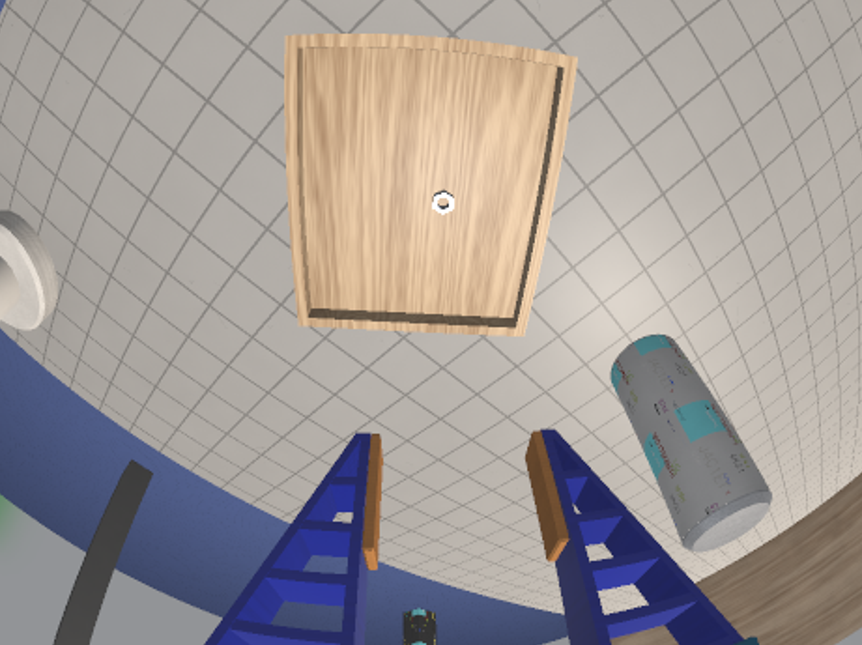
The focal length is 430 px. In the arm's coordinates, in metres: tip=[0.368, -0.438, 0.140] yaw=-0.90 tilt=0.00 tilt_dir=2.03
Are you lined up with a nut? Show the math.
Nut: at (442, 208)
Where the gripper would land: (435, 231)
Error right in the image ≈ 0.003 m
Error up in the image ≈ 0.013 m
Image right, in the arm's axes = (cos(yaw), sin(yaw)) = (cos(-0.90), sin(-0.90)) = (0.622, -0.783)
Image up, in the arm's axes = (-sin(yaw), cos(yaw)) = (0.783, 0.622)
Move = error right × image right + error up × image up = 0.003 × (0.622, -0.783) + 0.013 × (0.783, 0.622) = (0.012, 0.006) m
Target = tip + move = (0.368, -0.438) + (0.012, 0.006) = (0.380, -0.432) m
Distance to move = √(0.012² + 0.006²) = 0.013 m
Lined up (within 0.02 m)? 0.013 < 0.02, so yes
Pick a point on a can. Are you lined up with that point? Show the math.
Can: at (689, 445)
Where the gripper would land: (435, 231)
Error right in the image ≈ 0.127 m
Error up in the image ≈ -0.073 m
Image right, in the arm's axes = (cos(yaw), sin(yaw)) = (cos(-0.90), sin(-0.90)) = (0.622, -0.783)
Image up, in the arm's axes = (-sin(yaw), cos(yaw)) = (0.783, 0.622)
Move = error right × image right + error up × image up = 0.127 × (0.622, -0.783) + (-0.073) × (0.783, 0.622) = (0.022, -0.145) m
Target = tip + move = (0.368, -0.438) + (0.022, -0.145) = (0.390, -0.583) m
Distance to move = √(0.022² + (-0.145)²) = 0.147 m
Lined up (within 0.02 m)? 0.147 ≥ 0.02, so no
